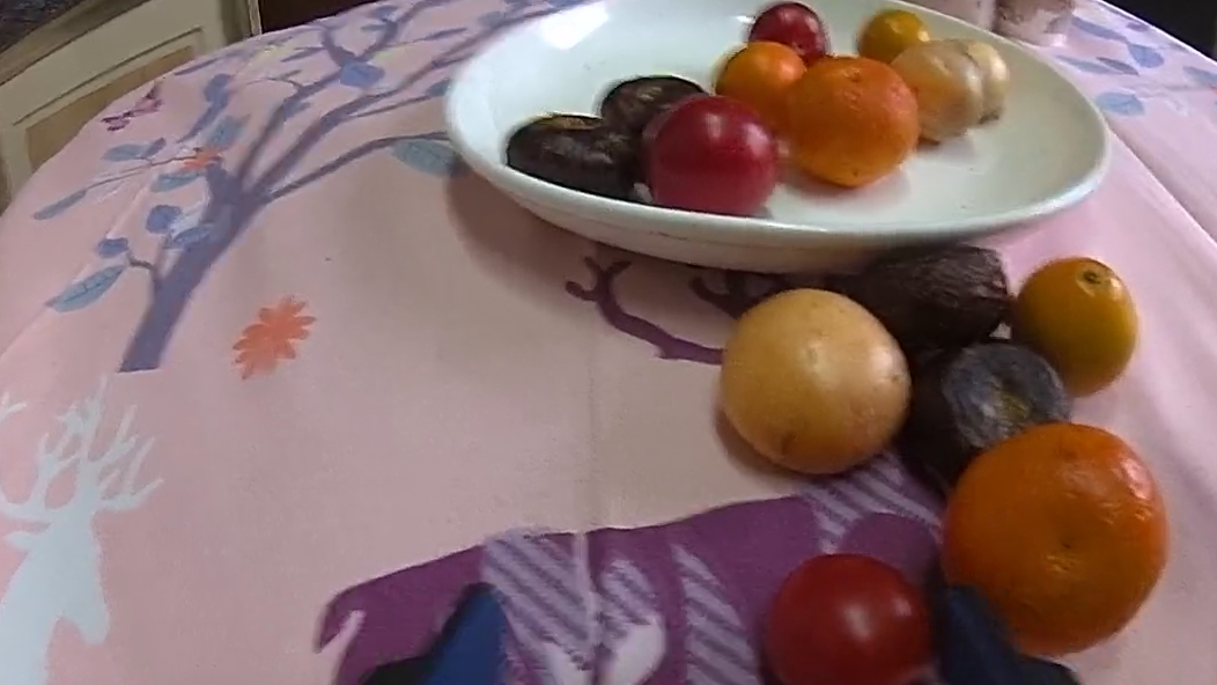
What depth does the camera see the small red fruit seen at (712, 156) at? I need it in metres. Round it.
around 0.19 m
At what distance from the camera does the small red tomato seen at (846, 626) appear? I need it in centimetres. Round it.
around 12 cm
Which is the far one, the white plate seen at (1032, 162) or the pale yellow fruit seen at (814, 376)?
the white plate
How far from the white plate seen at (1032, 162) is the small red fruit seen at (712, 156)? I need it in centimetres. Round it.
around 14 cm
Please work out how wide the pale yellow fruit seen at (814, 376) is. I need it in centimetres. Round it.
around 4 cm
